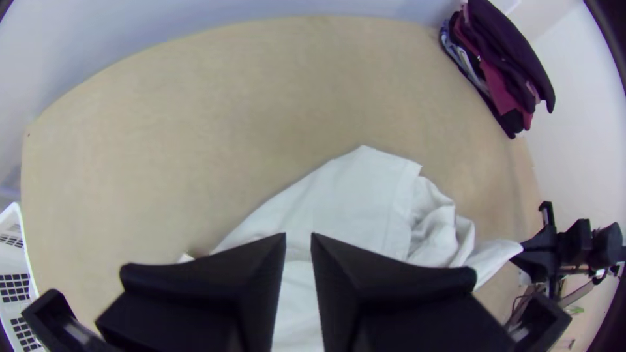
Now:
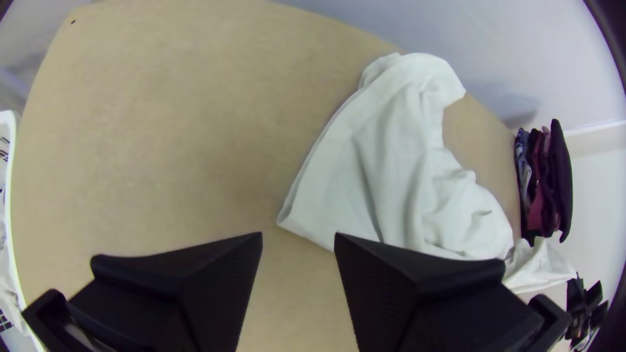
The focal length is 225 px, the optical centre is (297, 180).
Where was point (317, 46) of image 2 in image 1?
[146, 71]
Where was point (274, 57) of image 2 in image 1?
[121, 97]
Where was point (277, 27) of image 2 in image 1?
[121, 76]
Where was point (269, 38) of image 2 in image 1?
[117, 87]
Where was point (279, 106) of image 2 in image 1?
[126, 124]
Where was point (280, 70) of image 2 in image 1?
[124, 102]
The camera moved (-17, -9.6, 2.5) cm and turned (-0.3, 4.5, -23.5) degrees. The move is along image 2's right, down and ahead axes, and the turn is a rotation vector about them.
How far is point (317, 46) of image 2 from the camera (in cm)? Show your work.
In image 1: (146, 71)
Lens distortion: too large to triangulate
Depth ≈ 19.3 cm
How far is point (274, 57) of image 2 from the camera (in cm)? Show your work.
In image 1: (121, 97)
Lens distortion: too large to triangulate
Depth ≈ 17.7 cm
